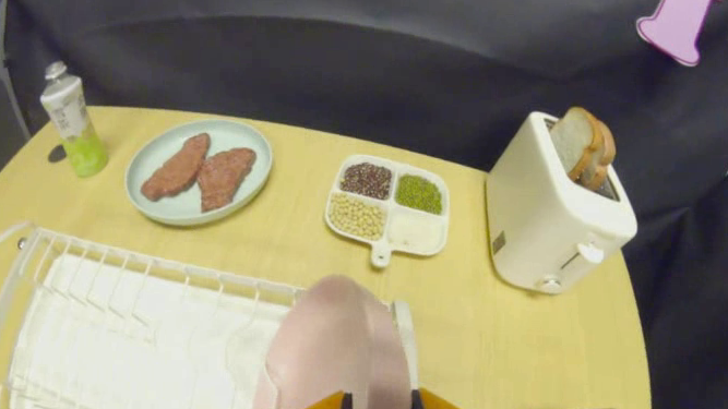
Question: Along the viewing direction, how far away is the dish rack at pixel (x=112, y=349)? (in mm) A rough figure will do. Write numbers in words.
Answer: Two hundred sixty-one millimetres.

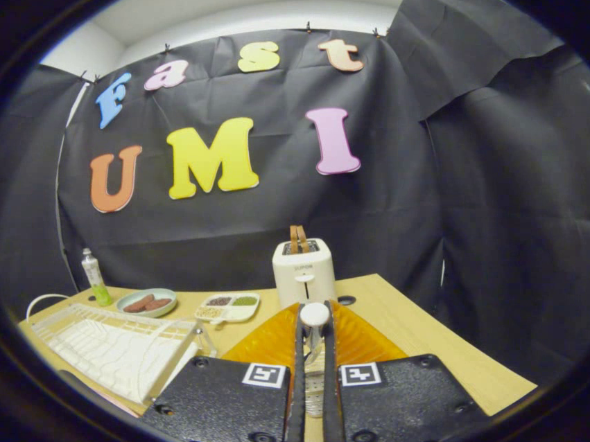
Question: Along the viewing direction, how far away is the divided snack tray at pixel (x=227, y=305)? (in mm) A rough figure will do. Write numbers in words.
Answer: Five hundred fifty-three millimetres.

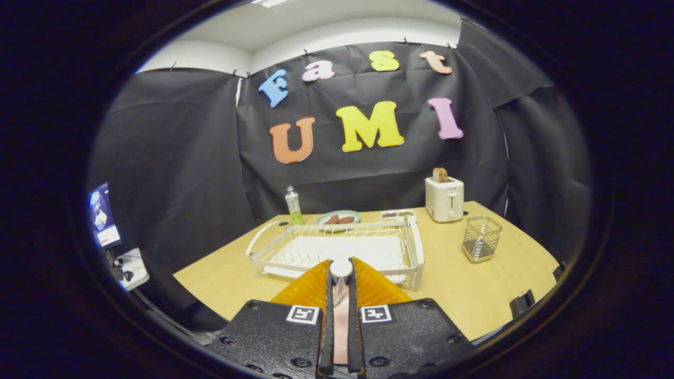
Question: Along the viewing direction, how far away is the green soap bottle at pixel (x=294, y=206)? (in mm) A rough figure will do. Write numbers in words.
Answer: Seven hundred thirty-two millimetres.

